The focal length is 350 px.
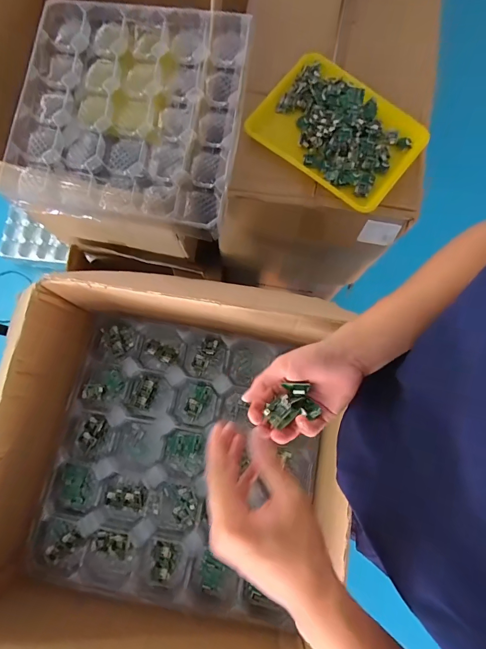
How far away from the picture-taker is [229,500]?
0.274 meters

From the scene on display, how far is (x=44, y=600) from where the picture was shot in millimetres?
450

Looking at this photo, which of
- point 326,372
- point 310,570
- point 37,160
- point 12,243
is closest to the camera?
point 310,570

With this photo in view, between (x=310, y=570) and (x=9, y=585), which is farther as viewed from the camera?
(x=9, y=585)

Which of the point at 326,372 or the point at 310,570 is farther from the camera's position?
the point at 326,372

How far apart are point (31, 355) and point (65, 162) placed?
37.1 cm

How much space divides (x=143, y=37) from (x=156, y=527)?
841 millimetres

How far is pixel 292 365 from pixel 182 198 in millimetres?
381

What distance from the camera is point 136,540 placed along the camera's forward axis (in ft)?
1.642

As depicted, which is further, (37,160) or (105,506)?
(37,160)

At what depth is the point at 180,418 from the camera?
1.890 ft

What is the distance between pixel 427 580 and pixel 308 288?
1.117 m

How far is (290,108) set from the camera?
2.504 feet

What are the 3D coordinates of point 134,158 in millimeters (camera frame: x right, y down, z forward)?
(-204, -310, 651)

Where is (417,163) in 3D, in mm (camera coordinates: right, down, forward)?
(370, -341, 750)

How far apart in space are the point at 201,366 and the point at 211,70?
0.548 meters

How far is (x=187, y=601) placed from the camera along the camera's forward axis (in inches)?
18.82

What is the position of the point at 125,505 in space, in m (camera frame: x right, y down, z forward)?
(-0.181, 0.278, 0.522)

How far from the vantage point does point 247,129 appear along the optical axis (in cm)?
73.8

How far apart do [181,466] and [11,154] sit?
624 millimetres

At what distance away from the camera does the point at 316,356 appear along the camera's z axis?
0.384 meters

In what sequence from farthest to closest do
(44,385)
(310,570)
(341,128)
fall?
(341,128)
(44,385)
(310,570)

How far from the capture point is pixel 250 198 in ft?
2.418
